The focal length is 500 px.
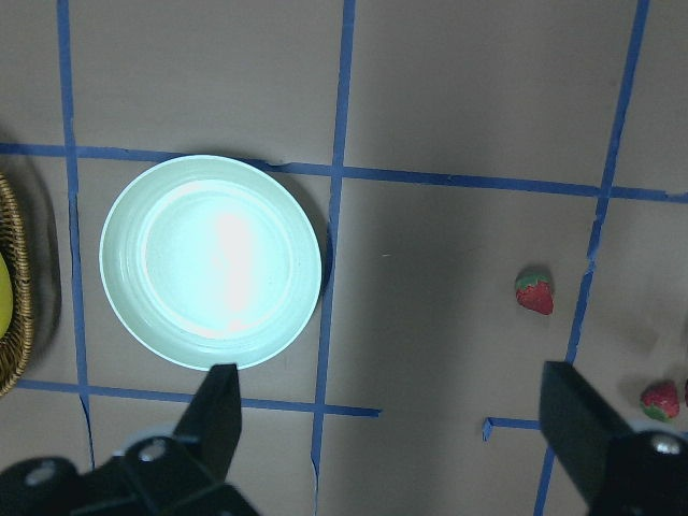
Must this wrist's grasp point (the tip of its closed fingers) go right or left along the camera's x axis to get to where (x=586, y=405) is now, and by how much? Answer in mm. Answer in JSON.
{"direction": "right", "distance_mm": 44}

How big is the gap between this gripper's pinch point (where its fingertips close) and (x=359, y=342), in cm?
32.8

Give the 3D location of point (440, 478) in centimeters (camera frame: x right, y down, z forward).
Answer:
(9.0, 23.1, 51.9)

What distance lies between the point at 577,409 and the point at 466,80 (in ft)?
1.17

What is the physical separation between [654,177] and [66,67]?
51.9cm

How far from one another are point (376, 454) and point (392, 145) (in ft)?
1.01

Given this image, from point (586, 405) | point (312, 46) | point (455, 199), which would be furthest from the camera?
point (455, 199)

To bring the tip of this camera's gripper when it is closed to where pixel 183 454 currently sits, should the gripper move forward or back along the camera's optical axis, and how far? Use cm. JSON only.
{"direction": "back", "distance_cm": 5.8}

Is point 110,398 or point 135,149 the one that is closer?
point 135,149

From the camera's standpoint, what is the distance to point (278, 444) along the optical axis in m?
0.51

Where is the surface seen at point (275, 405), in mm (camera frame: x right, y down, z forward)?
(-77, 150, 503)

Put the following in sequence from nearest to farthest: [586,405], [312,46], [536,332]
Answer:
[586,405], [312,46], [536,332]

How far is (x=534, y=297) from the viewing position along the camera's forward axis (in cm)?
43.8

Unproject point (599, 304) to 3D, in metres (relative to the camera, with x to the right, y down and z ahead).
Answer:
(0.231, 0.046, 0.470)

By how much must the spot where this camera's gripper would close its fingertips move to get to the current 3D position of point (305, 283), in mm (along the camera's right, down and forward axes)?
(-54, -14, 294)

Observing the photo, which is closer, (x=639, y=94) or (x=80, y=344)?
(x=639, y=94)

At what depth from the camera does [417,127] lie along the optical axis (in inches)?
17.09

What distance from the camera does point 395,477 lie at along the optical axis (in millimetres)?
520

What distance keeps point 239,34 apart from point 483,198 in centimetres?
25.1

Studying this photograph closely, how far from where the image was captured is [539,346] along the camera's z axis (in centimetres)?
48.1

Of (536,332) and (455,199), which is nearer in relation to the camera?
(455,199)

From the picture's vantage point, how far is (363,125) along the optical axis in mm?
435

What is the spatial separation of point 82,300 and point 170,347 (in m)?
0.10

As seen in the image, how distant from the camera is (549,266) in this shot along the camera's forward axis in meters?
0.46

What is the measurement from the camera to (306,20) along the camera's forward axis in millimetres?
415

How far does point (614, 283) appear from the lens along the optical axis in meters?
0.47

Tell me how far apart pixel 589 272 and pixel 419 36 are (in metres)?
0.26
